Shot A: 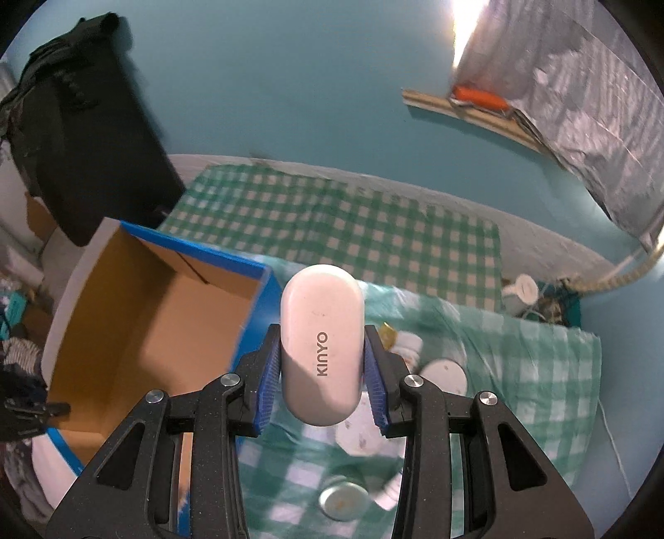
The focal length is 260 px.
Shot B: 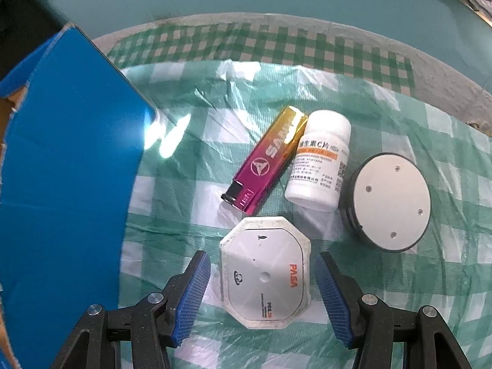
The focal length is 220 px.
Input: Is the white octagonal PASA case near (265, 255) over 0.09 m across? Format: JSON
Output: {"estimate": false}
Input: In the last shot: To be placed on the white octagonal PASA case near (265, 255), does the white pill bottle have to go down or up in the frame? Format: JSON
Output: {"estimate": "down"}
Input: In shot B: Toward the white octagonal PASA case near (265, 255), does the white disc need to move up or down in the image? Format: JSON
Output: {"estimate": "down"}
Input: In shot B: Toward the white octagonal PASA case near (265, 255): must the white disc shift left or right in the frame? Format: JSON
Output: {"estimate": "left"}
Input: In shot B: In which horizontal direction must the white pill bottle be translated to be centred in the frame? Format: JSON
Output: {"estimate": "left"}
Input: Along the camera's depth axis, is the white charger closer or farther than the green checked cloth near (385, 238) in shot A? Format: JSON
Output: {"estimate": "closer"}
